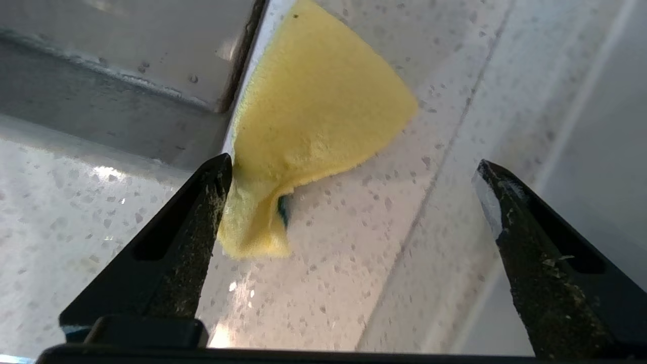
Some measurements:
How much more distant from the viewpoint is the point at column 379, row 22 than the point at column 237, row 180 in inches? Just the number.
0.9

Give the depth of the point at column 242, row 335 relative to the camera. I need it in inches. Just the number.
6.7

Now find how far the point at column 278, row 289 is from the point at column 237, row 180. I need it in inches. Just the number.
2.8

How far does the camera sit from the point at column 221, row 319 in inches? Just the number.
6.6

